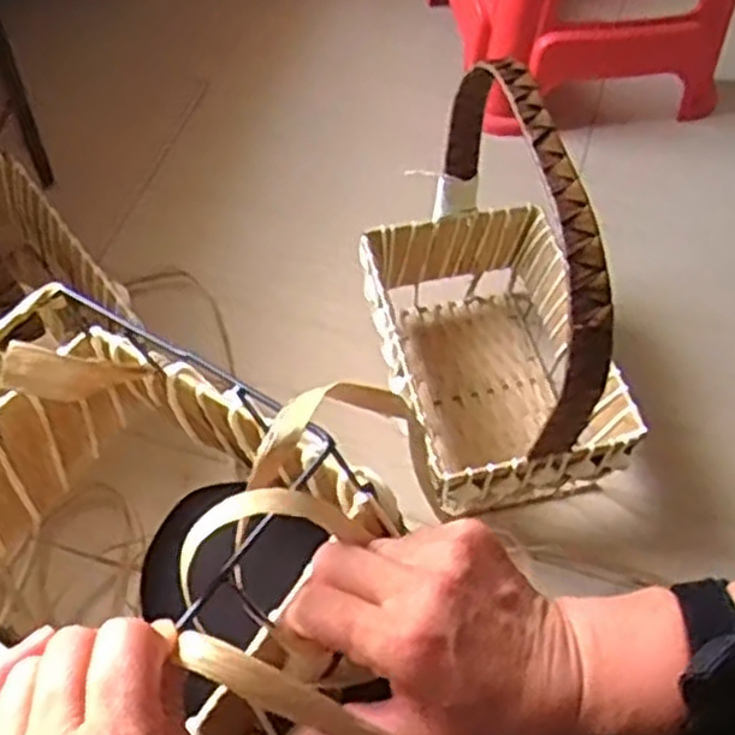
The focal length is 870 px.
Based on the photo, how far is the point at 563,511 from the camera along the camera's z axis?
1021 millimetres

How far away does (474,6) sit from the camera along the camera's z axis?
1349 millimetres

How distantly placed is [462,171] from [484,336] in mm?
237

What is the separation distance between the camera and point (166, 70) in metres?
1.480

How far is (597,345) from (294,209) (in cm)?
70.2

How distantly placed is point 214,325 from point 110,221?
314 millimetres

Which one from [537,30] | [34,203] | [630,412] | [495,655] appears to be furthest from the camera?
[537,30]

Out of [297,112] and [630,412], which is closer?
[630,412]

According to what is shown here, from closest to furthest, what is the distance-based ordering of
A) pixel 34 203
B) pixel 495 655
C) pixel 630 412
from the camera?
1. pixel 495 655
2. pixel 630 412
3. pixel 34 203

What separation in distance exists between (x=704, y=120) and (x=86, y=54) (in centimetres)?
104.4

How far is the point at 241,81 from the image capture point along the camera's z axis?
1.433 meters

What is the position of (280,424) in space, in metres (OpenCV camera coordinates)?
(-0.037, 0.024, 0.375)

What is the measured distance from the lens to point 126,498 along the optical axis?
1.004 m

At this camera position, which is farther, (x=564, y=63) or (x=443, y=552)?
(x=564, y=63)

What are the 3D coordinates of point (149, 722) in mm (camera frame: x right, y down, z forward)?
(-67, 109, 271)

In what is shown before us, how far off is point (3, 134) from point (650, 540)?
3.591ft

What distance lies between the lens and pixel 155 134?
1411 millimetres

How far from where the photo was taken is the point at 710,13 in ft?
4.398

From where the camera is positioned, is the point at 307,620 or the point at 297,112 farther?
the point at 297,112

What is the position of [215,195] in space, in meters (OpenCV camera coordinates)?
(-0.232, -0.264, 1.334)

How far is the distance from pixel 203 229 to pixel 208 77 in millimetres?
326

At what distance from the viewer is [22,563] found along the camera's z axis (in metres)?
0.972

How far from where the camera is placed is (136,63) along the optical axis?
4.906 ft
